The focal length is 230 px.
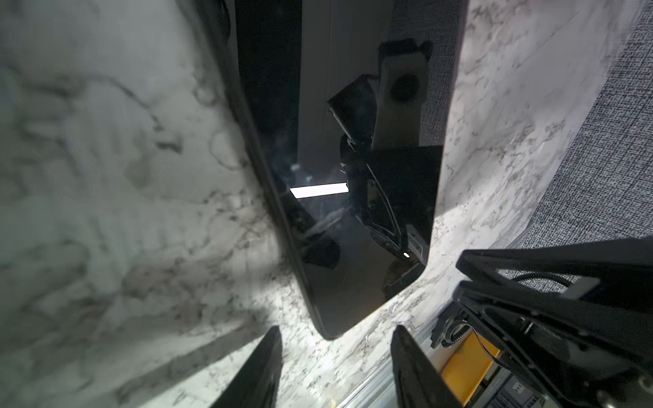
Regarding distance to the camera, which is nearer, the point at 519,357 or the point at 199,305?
the point at 199,305

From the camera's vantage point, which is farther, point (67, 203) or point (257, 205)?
point (257, 205)

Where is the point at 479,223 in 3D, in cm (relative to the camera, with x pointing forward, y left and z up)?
(24.1, -15.2, -1.4)

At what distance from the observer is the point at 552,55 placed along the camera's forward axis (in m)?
0.174

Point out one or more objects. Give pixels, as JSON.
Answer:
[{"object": "phone", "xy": [353, 282]}]

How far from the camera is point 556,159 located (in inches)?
14.68

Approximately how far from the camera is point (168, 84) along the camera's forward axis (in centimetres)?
4.7

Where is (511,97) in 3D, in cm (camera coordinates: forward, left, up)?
(15.8, -12.2, 7.3)

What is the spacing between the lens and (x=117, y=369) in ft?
0.214

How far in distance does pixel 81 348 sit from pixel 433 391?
91 millimetres

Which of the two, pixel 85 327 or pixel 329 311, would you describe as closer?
pixel 85 327

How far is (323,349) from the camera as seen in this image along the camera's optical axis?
0.140 meters

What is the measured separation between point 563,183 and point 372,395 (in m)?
0.554

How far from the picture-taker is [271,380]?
8.7 cm

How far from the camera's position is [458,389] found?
49.8cm

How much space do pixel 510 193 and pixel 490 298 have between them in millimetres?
214

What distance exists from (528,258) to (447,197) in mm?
57

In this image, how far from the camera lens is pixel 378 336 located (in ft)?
0.627
